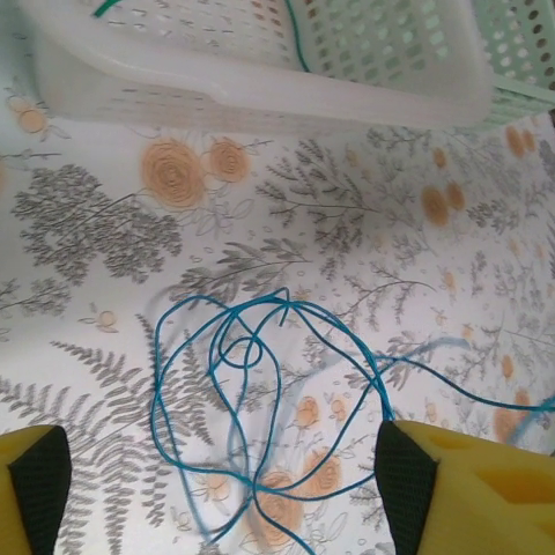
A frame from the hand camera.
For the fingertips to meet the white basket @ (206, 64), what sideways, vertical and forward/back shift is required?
Reaching the white basket @ (206, 64) means the fingers travel 0.5 cm to the left, 7.1 cm up and 8.9 cm forward.

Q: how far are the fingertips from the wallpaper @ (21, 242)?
The straight-line distance between the gripper tips and the wallpaper @ (21, 242) is 15.0 cm.

